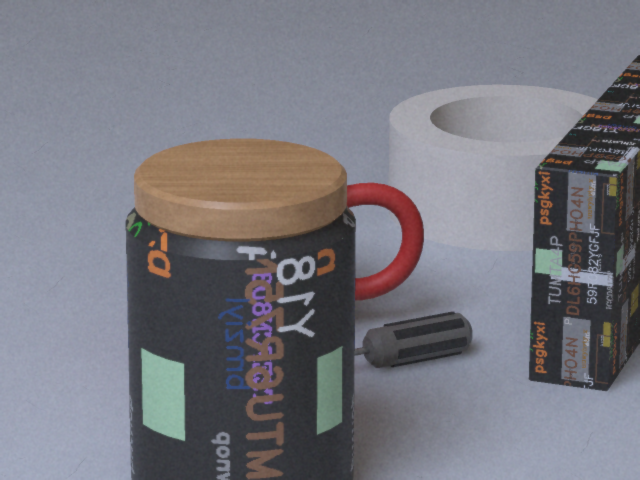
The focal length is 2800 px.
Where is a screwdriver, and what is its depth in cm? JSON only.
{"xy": [416, 340], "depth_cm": 119.5}
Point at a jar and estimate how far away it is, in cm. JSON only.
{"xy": [241, 314], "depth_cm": 101.3}
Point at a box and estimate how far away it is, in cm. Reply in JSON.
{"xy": [589, 245], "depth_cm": 115.6}
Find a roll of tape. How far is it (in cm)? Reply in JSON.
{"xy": [478, 173], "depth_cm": 132.5}
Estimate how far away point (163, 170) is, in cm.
103.8
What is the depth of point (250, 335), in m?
1.016
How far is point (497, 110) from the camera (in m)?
1.412
